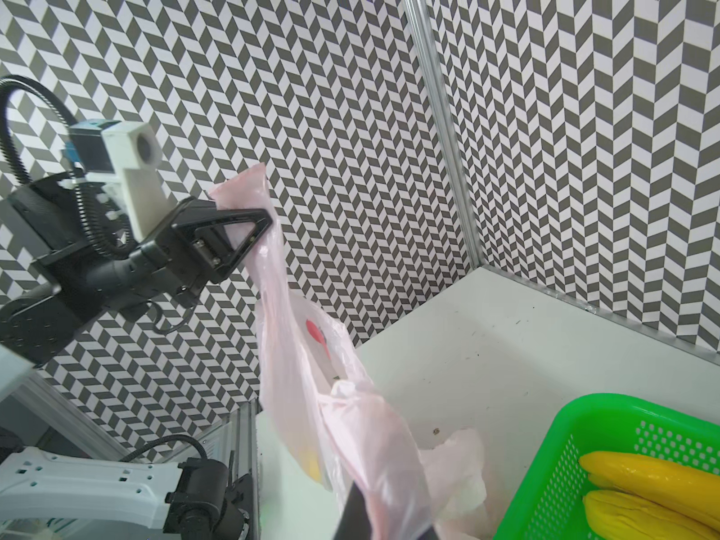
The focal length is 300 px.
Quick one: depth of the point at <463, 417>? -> around 0.50 m
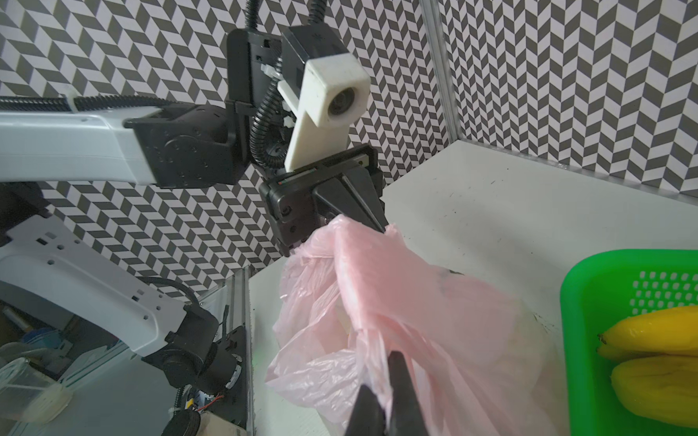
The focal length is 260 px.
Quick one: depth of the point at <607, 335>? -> around 0.21 m
